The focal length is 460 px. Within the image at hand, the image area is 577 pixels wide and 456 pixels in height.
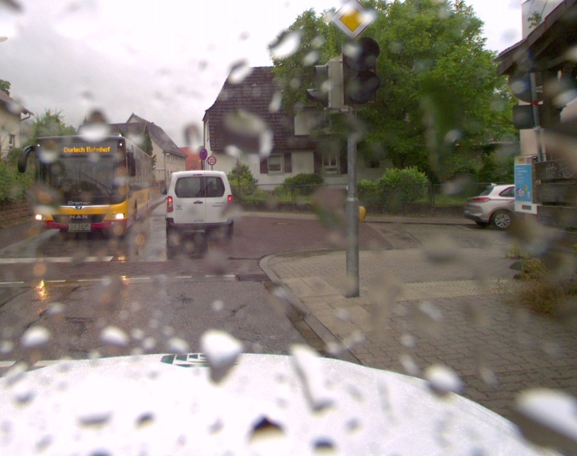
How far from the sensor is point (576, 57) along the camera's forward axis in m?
5.12

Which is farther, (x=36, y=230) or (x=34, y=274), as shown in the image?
(x=36, y=230)

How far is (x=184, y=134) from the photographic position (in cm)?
1127

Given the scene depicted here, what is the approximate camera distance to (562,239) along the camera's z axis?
556 cm

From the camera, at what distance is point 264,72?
6227mm

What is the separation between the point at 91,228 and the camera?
38.4ft

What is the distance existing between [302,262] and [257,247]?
7.69 feet

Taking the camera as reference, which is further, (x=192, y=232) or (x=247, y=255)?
(x=192, y=232)

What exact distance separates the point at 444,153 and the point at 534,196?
21.7 m

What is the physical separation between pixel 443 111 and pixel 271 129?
1034 centimetres

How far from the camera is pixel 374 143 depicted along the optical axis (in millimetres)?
24878

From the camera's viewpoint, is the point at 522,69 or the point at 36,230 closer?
the point at 522,69

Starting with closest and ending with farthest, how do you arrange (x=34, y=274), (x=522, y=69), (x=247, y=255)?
1. (x=522, y=69)
2. (x=34, y=274)
3. (x=247, y=255)

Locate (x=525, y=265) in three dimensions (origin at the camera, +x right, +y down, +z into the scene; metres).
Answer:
(2.51, 0.37, 5.85)

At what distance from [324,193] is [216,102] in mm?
9644

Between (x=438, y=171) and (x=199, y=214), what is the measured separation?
24.1 metres

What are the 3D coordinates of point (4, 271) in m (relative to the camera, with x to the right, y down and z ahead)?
(-5.28, 0.84, 7.82)

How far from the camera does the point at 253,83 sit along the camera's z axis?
32.7m

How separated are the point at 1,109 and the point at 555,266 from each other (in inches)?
1142

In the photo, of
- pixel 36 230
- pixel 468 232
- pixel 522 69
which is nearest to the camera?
pixel 522 69

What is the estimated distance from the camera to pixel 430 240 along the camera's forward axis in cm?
1329

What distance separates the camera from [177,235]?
37.5 ft

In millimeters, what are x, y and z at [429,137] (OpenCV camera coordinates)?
(7222, -4899, 26564)
